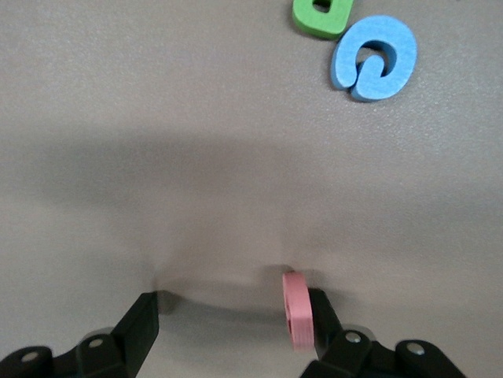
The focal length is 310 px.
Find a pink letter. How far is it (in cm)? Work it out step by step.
Location: (297, 309)
Endpoints: (293, 271), (303, 349)
Size in pixels = √((303 - 293)² + (349 - 271)²) = 79 px
Real size ≈ 3.2 cm
Depth = focal length × real size / size in pixels = 310 × 3.2 / 79 = 12.6 cm
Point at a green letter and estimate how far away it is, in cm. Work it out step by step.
Location: (321, 16)
Endpoints: (293, 20), (347, 20)
Size in pixels = 347 - 293 = 54 px
Real size ≈ 2.1 cm
Depth = focal length × real size / size in pixels = 310 × 2.1 / 54 = 12.1 cm
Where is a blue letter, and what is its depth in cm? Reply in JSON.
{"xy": [373, 57], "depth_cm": 12.0}
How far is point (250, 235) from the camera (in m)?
0.143
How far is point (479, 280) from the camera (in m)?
0.143
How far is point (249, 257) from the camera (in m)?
0.145
